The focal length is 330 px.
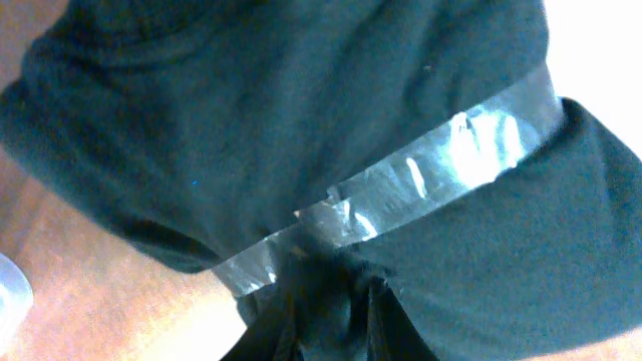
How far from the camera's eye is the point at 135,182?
4.45 inches

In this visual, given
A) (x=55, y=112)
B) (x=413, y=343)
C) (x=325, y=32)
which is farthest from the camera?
(x=55, y=112)

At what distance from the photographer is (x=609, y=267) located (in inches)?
3.71

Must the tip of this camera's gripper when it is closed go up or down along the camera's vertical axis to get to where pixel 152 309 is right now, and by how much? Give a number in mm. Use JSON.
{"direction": "down", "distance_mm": 23}

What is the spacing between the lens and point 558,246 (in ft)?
0.30

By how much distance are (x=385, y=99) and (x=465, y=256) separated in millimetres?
52

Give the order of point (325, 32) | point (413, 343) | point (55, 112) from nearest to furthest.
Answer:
point (413, 343)
point (325, 32)
point (55, 112)

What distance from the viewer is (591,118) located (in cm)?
8.7

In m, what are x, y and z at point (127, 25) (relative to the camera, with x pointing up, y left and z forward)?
(0.046, 0.057, 0.097)

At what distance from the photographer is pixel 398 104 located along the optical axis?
0.304ft

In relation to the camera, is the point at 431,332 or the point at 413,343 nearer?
the point at 413,343

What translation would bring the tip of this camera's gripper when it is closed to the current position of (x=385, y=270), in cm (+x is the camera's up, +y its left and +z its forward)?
(0.6, -2.2, 0.8)

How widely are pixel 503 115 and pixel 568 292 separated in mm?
59

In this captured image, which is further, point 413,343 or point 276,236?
point 276,236

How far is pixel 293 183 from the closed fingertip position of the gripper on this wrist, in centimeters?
3.6

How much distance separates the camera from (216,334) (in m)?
0.14

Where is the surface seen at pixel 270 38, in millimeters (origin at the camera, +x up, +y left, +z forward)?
(40, 14, 92)

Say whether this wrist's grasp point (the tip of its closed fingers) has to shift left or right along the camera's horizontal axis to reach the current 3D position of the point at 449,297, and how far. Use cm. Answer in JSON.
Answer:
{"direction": "right", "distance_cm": 4.1}

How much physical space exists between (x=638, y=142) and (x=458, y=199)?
51 mm

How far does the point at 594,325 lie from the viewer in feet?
0.34

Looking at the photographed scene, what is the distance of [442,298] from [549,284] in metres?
0.03

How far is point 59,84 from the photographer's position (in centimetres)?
10.7

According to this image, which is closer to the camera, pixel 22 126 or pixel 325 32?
pixel 325 32

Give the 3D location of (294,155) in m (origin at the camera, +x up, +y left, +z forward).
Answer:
(0.007, 0.007, 0.102)

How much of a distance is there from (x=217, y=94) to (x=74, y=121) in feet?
0.17

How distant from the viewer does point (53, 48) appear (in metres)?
0.10

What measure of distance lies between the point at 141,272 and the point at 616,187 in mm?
169
